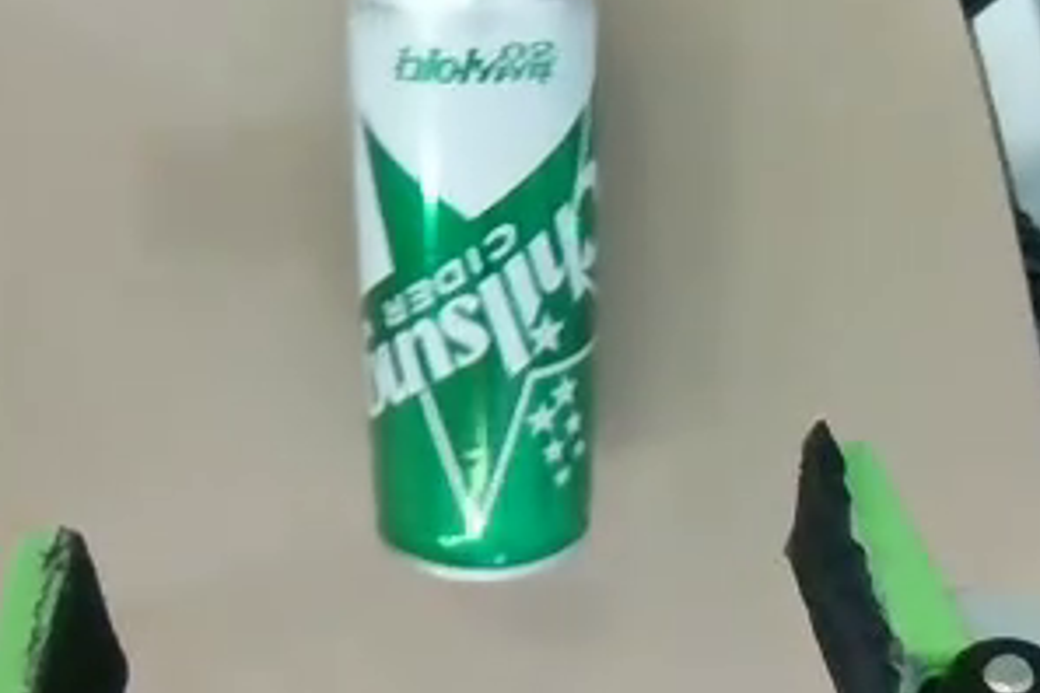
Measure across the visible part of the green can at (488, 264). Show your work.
Physical size: about 4.9 cm
Opposite edges: (358, 264), (593, 264)
Size in pixels = 593 - 358 = 235 px
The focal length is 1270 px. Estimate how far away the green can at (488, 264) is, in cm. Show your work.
Depth = focal length * physical size / size in pixels = 1270 * 4.9 / 235 = 26.5 cm
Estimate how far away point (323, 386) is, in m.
0.32
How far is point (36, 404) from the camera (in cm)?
32.3
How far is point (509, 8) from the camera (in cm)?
23.9
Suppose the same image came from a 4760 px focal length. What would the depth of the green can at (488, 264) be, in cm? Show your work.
Depth = focal length * physical size / size in pixels = 4760 * 4.9 / 235 = 99.3 cm
